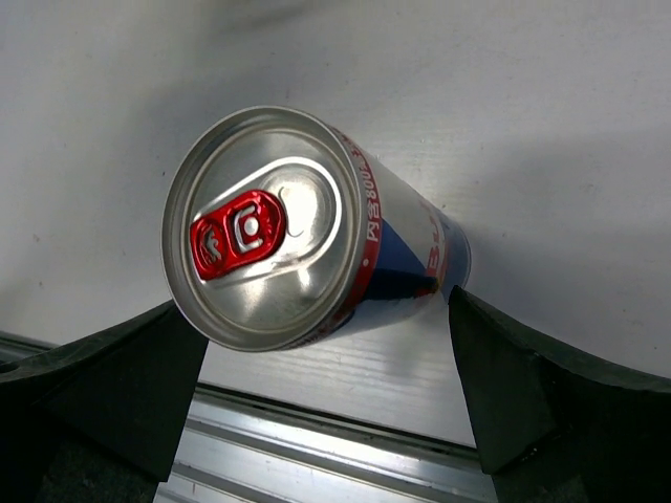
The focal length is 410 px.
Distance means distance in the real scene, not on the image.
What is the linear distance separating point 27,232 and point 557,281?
416 mm

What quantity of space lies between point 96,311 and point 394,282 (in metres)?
0.292

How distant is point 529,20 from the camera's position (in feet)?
0.627

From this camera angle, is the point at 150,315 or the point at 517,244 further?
the point at 517,244

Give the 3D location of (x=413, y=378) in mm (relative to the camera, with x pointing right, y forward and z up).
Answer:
(34, 199, -63)

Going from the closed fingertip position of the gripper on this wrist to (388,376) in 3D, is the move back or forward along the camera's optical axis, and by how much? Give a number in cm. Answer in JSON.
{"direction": "forward", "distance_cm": 5.6}

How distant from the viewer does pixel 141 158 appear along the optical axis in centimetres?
30.3

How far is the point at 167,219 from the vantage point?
0.317 feet

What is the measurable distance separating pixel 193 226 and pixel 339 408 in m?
0.153

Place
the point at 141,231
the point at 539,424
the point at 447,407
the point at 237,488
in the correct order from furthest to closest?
the point at 141,231, the point at 237,488, the point at 447,407, the point at 539,424

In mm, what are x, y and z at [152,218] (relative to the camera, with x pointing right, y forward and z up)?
(-136, 292, 22)

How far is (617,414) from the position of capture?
5.8 centimetres

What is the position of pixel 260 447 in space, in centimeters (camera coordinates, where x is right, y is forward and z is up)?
(-4.7, 23.2, -11.2)

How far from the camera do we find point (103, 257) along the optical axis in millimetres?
311

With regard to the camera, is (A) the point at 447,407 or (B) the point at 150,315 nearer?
(B) the point at 150,315

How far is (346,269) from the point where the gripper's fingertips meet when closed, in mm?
70

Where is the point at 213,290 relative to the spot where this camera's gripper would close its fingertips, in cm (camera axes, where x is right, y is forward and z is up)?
(-2.4, -5.7, 0.9)

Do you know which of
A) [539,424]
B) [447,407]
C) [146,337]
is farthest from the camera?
[447,407]

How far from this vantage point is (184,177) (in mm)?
96

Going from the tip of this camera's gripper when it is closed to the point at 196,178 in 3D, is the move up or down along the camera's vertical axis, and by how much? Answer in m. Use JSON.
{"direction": "up", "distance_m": 0.035}

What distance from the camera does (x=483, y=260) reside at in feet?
0.625

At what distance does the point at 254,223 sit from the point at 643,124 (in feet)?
0.556

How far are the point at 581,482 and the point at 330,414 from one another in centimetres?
16.2

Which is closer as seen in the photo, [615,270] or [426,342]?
[615,270]

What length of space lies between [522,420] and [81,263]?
34.0 cm

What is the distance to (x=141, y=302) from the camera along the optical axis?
0.288 metres

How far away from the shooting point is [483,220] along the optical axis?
19.2 cm
